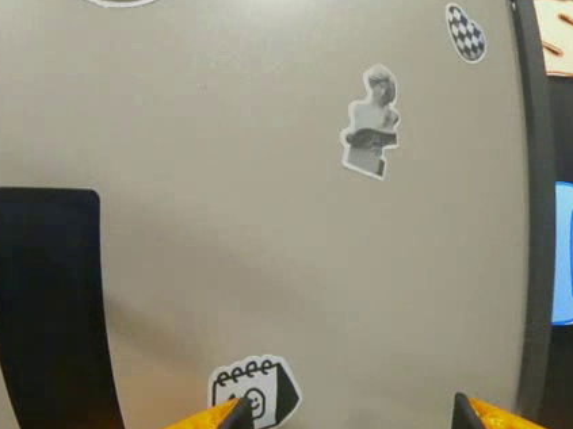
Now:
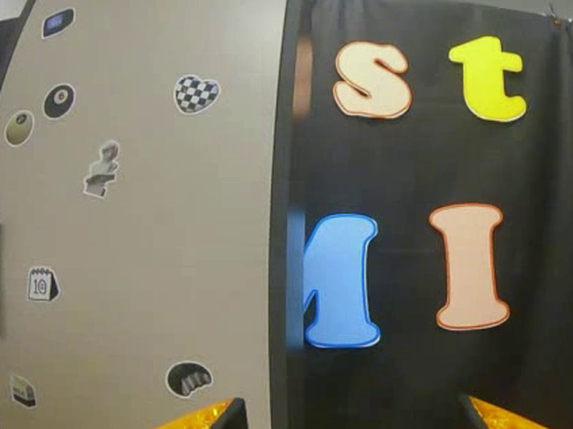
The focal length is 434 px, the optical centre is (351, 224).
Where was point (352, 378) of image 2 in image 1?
[552, 366]
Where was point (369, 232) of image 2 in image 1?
out of view
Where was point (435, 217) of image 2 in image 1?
out of view
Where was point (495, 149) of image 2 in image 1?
out of view
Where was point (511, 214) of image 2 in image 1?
out of view
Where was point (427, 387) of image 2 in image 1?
out of view
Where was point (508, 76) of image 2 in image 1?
out of view
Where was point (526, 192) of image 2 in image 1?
out of view
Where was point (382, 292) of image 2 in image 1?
out of view
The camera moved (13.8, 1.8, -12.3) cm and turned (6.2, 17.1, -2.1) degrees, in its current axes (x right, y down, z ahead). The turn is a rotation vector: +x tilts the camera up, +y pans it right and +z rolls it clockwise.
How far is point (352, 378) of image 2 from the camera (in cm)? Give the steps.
Match in image 1: (552, 366)
Lens distortion: too large to triangulate
Estimated depth ≈ 86.0 cm
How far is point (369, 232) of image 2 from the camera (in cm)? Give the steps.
Match in image 1: out of view, so can't triangulate
Estimated depth ≈ 90.1 cm
